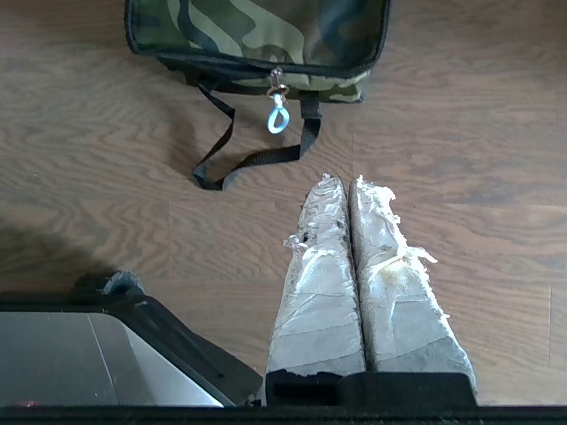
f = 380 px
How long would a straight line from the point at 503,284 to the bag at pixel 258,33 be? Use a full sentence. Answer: A straight line from the point at 503,284 to the bag at pixel 258,33 would be 520 mm long.
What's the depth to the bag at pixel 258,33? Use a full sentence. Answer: The range from the camera to the bag at pixel 258,33 is 456 mm.
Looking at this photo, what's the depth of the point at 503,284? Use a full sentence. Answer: Looking through the camera, the point at 503,284 is about 581 mm away.
